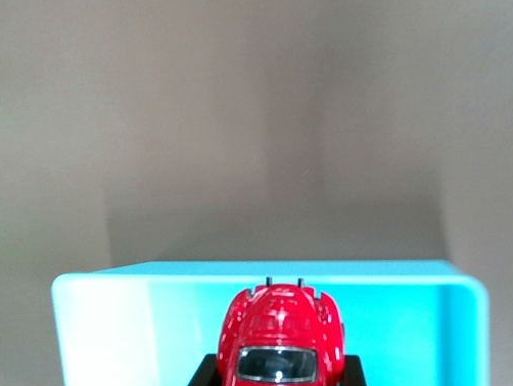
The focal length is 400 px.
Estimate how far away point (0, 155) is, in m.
0.375
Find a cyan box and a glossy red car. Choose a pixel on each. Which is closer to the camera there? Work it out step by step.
Cyan box: at (114, 324), depth ~ 29.7 cm
Glossy red car: at (280, 385), depth ~ 12.5 cm
Comparison: 12.5 < 29.7
Closer: glossy red car
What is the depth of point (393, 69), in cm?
28.7
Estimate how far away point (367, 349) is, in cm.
31.4
